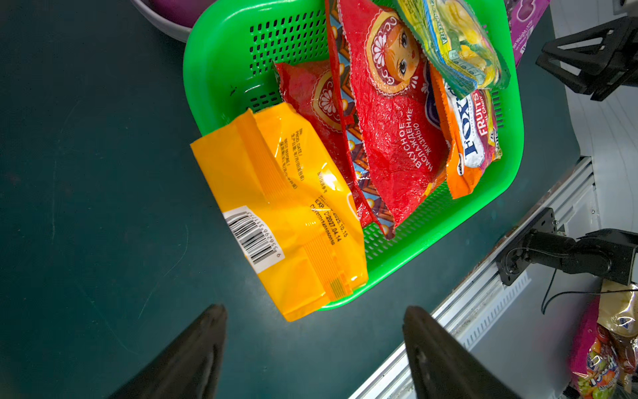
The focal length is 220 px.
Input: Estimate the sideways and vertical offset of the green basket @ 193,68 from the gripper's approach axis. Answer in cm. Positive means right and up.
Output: -8.8, 9.0
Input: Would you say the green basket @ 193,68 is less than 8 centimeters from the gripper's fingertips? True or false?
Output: False
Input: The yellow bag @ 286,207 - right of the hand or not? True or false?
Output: False
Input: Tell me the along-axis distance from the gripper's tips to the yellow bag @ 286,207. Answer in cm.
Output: 5.5
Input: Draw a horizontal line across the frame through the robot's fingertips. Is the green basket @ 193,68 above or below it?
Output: Above
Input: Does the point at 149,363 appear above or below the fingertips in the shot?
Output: Below
